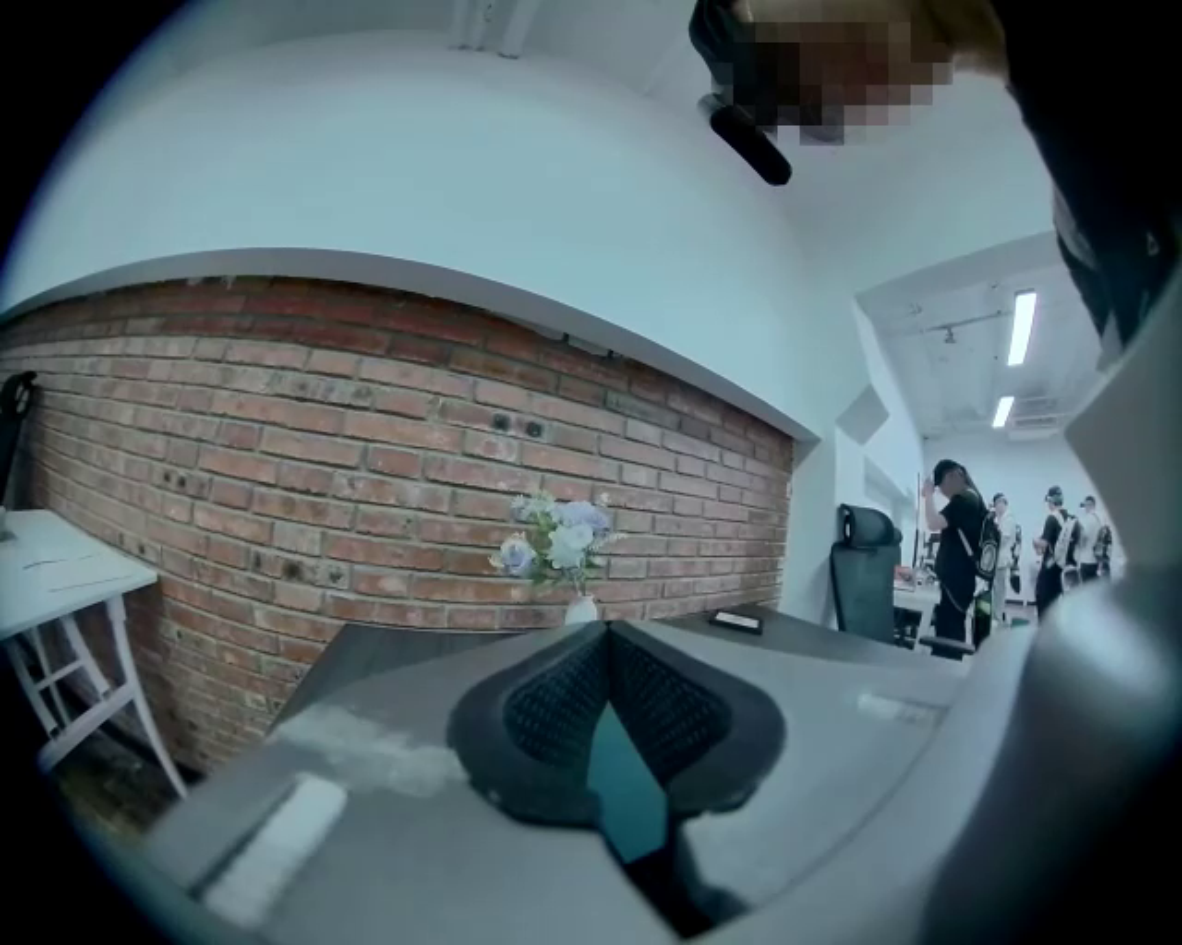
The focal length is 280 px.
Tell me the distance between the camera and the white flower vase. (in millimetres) The white flower vase sits about 478 mm away.
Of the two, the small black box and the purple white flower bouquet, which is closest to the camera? the purple white flower bouquet
